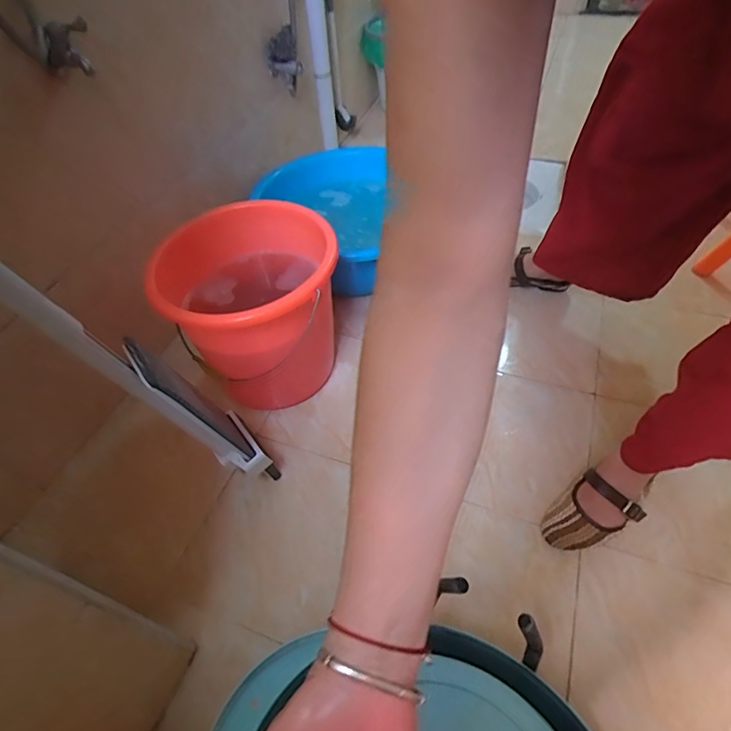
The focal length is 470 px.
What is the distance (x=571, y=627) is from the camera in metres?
0.67

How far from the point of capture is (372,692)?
25.5cm

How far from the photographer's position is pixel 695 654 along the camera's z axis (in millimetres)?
636

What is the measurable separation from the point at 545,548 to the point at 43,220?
92.1 centimetres

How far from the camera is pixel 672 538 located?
73.1 cm

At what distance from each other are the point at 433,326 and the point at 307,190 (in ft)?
3.64

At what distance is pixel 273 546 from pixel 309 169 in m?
0.97

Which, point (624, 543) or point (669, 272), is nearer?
point (624, 543)

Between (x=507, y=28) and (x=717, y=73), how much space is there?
474 millimetres

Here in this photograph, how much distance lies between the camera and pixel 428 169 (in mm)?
221

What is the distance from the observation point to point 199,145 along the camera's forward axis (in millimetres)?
1116

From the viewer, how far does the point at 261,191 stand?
1.16 m

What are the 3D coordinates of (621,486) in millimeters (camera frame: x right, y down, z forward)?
(404, 191, 736)

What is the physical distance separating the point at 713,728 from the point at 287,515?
2.100ft

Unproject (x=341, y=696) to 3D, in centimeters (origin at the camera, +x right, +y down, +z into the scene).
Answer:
(-1.3, 18.0, 25.4)

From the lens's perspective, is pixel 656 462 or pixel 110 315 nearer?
pixel 656 462

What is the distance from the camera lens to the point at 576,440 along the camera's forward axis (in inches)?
38.14

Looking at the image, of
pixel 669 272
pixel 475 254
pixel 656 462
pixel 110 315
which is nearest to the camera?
pixel 475 254

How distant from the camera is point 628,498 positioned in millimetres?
727

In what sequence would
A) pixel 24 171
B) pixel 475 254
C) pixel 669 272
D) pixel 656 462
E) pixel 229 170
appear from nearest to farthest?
pixel 475 254, pixel 24 171, pixel 656 462, pixel 669 272, pixel 229 170

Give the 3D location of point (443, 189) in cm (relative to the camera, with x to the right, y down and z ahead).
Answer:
(3.8, -8.4, 22.4)

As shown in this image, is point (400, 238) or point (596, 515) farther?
point (596, 515)

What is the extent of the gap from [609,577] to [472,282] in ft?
2.18
